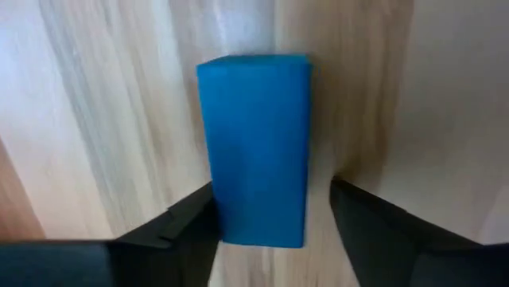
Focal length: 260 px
**Looking at the wrist camera feed, what's the up/down separation between the blue block at pixel (256, 143) and the gripper's pointing line (millimeters)? A rough figure will do.**
up 31 millimeters

**How far across, left or right, is the blue block at pixel (256, 143) from the jaws (millimeters)? A rough figure will do.**
left 10 millimeters

